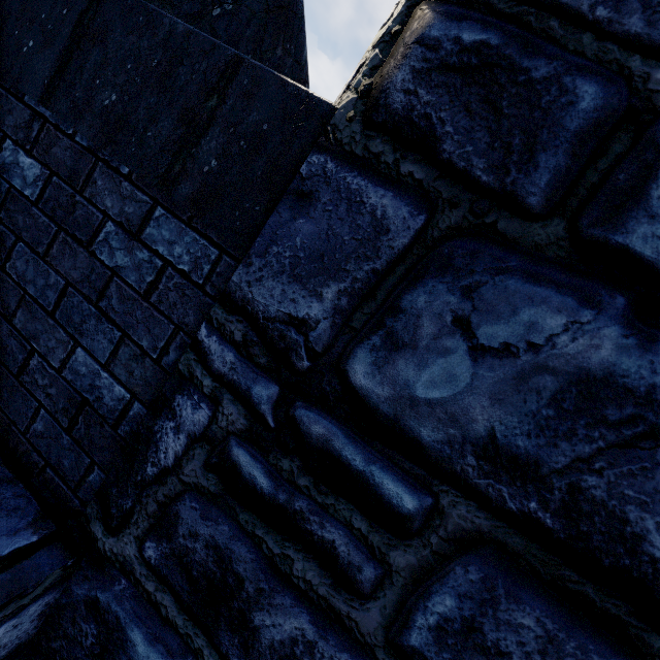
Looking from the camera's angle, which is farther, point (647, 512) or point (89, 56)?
point (89, 56)

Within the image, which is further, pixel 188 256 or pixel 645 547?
pixel 188 256

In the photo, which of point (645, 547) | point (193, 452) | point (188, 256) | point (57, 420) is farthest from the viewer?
point (57, 420)

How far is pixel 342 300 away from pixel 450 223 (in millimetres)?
347

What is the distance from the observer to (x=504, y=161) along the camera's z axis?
0.83 m

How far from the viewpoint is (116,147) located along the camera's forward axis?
1.20 m

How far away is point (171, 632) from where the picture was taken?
3.43 feet

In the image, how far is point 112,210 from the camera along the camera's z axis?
3.95 ft

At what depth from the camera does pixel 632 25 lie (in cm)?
77

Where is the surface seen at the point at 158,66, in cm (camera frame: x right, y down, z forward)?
(-61, -93, 116)

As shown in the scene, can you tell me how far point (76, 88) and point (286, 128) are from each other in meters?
0.91

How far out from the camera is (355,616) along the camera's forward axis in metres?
0.90

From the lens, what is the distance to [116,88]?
1210 millimetres

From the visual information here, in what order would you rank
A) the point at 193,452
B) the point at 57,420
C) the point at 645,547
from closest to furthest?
the point at 645,547, the point at 193,452, the point at 57,420

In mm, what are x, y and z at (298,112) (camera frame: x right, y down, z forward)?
(-97, -671, 1021)

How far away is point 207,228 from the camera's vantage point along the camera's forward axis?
1.10 m

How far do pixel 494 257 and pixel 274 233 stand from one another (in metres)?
0.62

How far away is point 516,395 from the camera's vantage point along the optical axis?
32.0 inches

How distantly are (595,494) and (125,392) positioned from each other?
141 cm

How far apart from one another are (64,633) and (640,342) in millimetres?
1988

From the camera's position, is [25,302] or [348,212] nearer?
[348,212]

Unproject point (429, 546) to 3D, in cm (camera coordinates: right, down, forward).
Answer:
(26, 56, 86)

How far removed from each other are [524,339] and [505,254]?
0.22 meters
